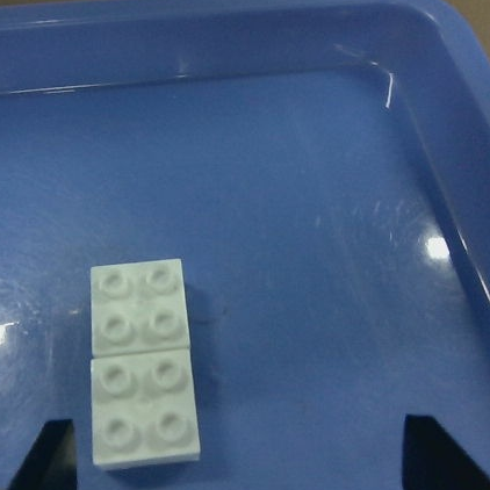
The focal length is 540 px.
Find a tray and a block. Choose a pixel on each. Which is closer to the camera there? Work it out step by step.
Tray: pixel (318, 143), depth ≈ 24.3 cm
Block: pixel (143, 406), depth ≈ 16.7 cm
Comparison: 16.7 < 24.3
Answer: block
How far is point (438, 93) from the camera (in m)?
0.233
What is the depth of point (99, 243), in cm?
21.7
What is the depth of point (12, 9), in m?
0.235
